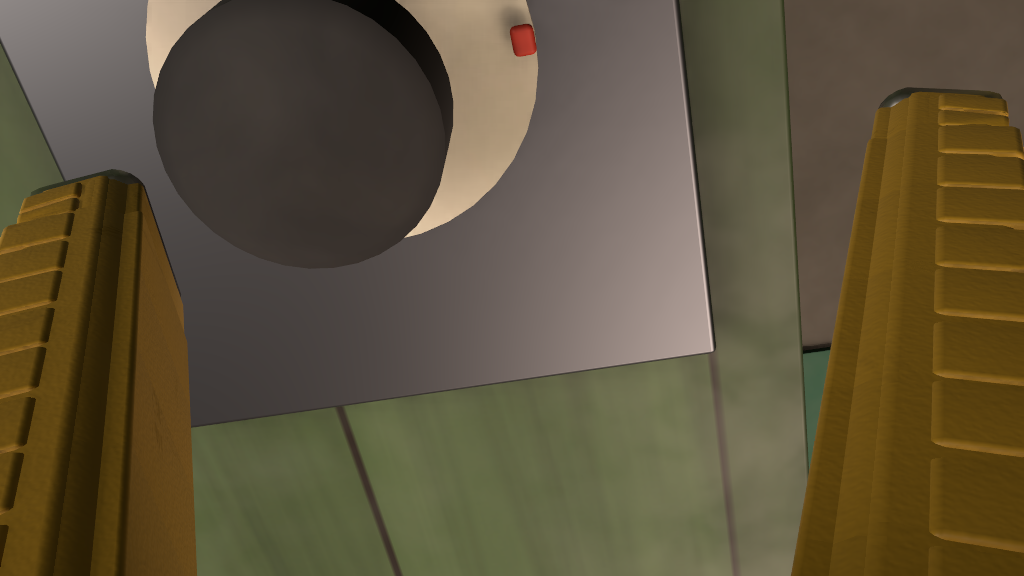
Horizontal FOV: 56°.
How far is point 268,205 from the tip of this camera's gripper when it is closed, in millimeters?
70

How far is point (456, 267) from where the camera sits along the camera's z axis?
0.286 meters

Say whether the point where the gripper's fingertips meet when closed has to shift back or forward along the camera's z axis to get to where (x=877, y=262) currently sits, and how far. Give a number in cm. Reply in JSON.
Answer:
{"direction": "back", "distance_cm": 5.8}

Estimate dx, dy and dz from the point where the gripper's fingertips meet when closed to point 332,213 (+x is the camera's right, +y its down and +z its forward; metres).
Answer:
(-0.039, -0.002, 0.046)

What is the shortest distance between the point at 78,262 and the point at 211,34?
0.262 ft

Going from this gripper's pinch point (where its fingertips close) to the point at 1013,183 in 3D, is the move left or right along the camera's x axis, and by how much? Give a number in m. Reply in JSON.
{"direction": "right", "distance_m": 0.063}

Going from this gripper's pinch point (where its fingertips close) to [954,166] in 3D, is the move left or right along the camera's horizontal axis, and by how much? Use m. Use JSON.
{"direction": "right", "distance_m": 0.058}

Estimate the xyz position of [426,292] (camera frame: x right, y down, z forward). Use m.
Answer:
(-0.026, 0.001, 0.291)

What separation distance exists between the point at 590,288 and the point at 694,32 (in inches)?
3.13

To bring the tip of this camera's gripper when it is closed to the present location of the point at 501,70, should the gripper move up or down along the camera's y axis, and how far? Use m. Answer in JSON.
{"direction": "up", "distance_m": 0.043}

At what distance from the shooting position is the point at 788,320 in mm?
313

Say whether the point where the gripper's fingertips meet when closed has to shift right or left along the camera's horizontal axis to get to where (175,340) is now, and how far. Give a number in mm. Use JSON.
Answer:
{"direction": "left", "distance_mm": 52}

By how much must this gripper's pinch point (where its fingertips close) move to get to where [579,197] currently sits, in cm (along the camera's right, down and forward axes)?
(2.0, -1.1, 10.6)

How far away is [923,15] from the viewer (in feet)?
3.242

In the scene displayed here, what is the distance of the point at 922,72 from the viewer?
101.8cm

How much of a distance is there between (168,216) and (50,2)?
0.065m

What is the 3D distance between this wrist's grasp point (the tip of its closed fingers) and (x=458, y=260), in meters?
0.118

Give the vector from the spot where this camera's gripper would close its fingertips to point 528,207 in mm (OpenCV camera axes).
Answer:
(6, -8, 108)

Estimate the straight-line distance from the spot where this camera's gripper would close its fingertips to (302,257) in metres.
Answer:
0.070

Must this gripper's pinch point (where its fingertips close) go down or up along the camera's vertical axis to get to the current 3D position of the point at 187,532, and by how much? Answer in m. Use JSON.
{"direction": "down", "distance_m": 0.044}
